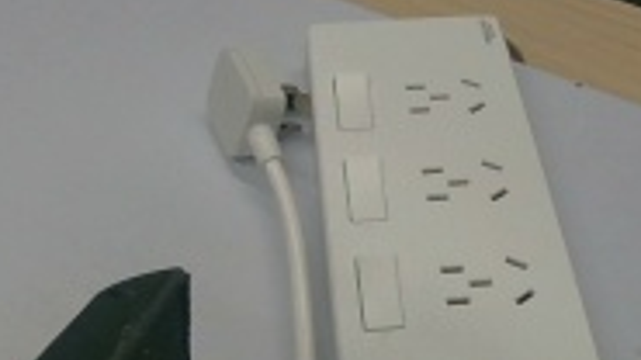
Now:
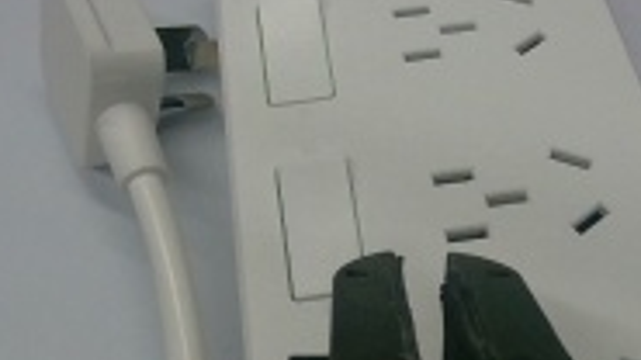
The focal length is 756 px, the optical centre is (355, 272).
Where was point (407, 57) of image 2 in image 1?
[411, 110]
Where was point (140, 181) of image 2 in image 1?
[271, 163]
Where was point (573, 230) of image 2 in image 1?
[490, 199]
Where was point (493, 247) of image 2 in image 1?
[450, 205]
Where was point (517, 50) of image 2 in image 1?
[470, 110]
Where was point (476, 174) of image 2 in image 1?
[444, 170]
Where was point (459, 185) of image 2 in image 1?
[435, 174]
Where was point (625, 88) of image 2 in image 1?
[523, 133]
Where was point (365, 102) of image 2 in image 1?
[389, 131]
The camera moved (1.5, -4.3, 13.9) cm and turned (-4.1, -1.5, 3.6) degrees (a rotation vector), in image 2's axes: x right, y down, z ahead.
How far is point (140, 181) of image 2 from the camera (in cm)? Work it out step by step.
Same point in image 1: (271, 163)
Lens distortion: small
Corrected for the turn = (271, 163) rotated by (4.1, 1.5, -3.6) degrees = (282, 112)
Shift in x = 282 - 140 = 142 px
Pixels from centre = 282 - 355 = -73 px
Depth = (focal length × move right - pixels from centre × move ahead) / shift = (756 × 1.5 - (-73) × 13.9) / 142 = (1134 - (-1014.7)) / 142 = 2148.7 / 142 = 15.1 cm
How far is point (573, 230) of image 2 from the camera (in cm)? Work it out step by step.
Same point in image 1: (490, 199)
Lens distortion: small
Corrected for the turn = (490, 199) rotated by (4.1, 1.5, -3.6) degrees = (505, 134)
Shift in y = 134 - 230 = -96 px
Pixels from centre = 134 - 272 = -138 px
Depth = (focal length × move down - pixels from centre × move ahead) / shift = (756 × (-4.3) - (-138) × 13.9) / (-96) = (-3250.8 - (-1918.2)) / (-96) = -1332.6 / (-96) = 13.9 cm
